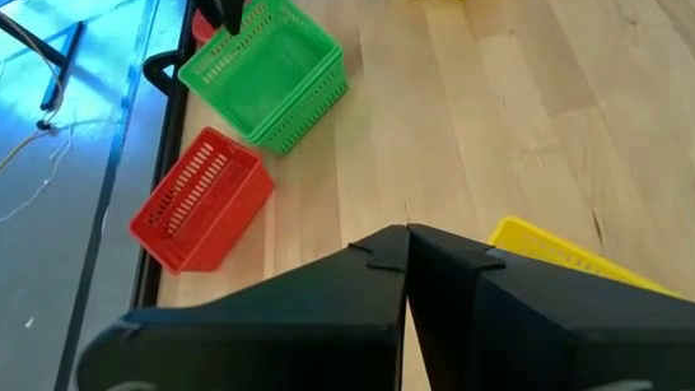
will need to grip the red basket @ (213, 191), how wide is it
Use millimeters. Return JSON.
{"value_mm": 158}
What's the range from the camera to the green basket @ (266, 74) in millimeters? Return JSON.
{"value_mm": 561}
